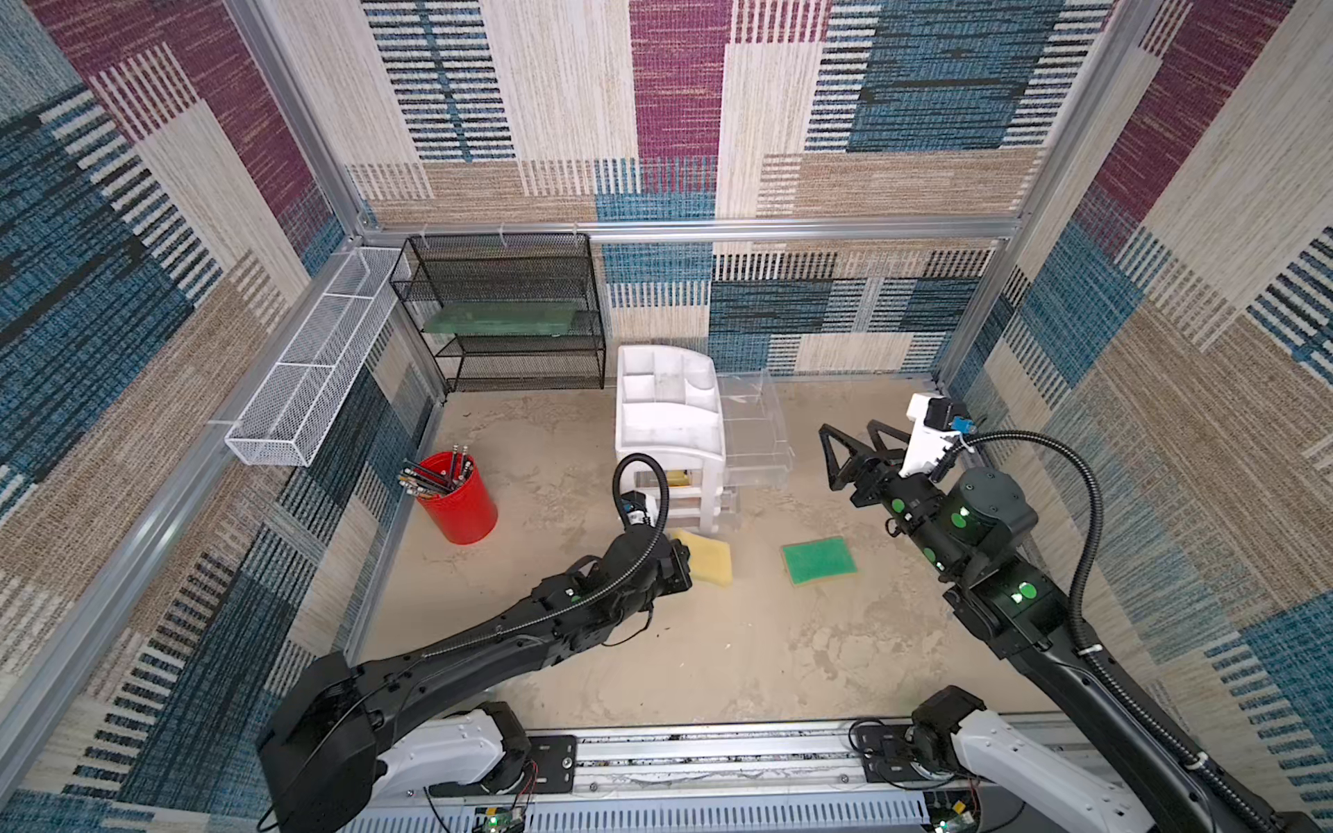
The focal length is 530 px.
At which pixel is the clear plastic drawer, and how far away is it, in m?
(758, 452), 0.940 m
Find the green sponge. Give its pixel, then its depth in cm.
(814, 560), 93.0 cm
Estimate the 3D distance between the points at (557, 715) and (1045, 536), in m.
0.895
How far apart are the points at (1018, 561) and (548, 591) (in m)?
0.489
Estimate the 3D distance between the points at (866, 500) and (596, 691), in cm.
51.7
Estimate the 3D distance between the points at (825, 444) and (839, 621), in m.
0.403
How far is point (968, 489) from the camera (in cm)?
48.3
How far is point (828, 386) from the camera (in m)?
1.233
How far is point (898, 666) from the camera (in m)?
0.837
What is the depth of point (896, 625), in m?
0.878
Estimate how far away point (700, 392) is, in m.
0.926
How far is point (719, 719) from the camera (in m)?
0.794
